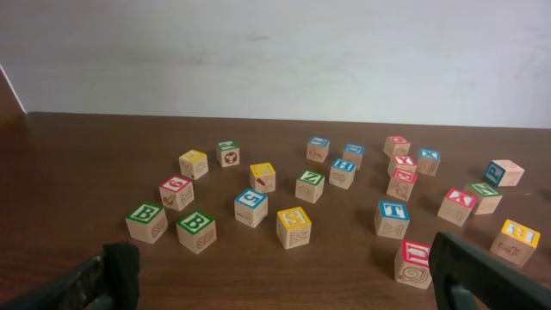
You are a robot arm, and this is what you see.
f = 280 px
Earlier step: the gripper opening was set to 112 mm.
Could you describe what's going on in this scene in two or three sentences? Many small toy blocks with coloured faces in red, green, blue and yellow are scattered over a dark brown surface. A plain pale wall rises behind it. Dark, blurry gripper fingers poke in at the lower left and lower right.
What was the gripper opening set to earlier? The gripper opening was set to 112 mm.
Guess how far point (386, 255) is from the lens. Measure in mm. 305
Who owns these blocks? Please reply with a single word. Unknown
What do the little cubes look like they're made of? Light-coloured wood, with painted faces
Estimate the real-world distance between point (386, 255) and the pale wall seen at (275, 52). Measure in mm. 417
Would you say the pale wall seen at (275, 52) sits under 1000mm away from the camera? Yes
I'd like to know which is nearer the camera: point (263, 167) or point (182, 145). point (263, 167)
